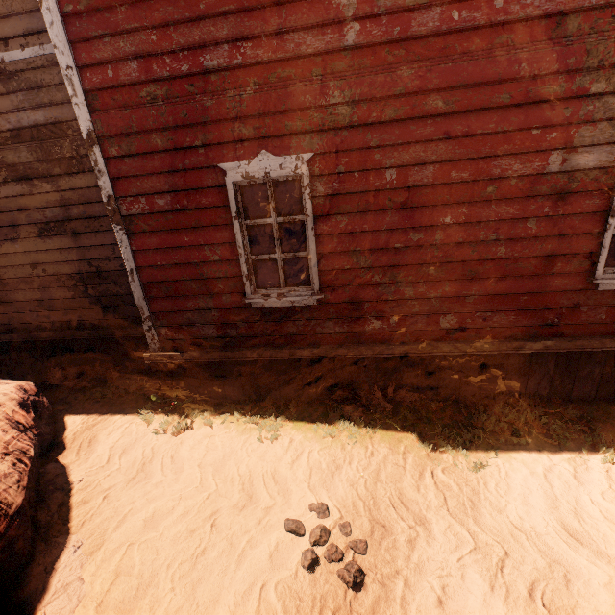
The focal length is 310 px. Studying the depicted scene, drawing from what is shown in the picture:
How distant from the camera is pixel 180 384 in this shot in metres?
4.80

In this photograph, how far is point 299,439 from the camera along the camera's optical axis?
398 cm

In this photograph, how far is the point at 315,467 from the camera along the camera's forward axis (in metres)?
3.58

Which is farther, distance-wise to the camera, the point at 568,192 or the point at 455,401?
the point at 455,401

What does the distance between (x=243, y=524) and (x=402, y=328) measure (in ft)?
9.08

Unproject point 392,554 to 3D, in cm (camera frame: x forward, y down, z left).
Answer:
(265, 213, -73)

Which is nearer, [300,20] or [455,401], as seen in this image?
[300,20]

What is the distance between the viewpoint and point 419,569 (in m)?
2.55

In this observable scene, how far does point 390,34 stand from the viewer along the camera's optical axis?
285cm

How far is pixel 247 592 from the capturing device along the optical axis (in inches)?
99.2

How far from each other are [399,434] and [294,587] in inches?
78.7

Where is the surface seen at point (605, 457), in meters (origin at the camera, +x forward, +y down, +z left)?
(3.25, 1.59, -3.15)

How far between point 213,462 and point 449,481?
2707mm

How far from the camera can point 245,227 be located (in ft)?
12.2

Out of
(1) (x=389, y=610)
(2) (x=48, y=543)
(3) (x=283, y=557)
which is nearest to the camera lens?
(1) (x=389, y=610)

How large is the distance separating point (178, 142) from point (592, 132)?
165 inches

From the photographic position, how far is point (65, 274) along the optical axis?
5.22 m

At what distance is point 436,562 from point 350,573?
750mm

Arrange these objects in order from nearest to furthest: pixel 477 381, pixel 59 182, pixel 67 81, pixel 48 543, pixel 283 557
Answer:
pixel 283 557
pixel 48 543
pixel 67 81
pixel 477 381
pixel 59 182

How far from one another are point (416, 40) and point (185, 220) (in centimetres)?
299

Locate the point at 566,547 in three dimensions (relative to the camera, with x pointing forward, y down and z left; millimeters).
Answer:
(2582, 2013, -2175)

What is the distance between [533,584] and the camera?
239cm

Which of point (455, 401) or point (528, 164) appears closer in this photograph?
point (528, 164)
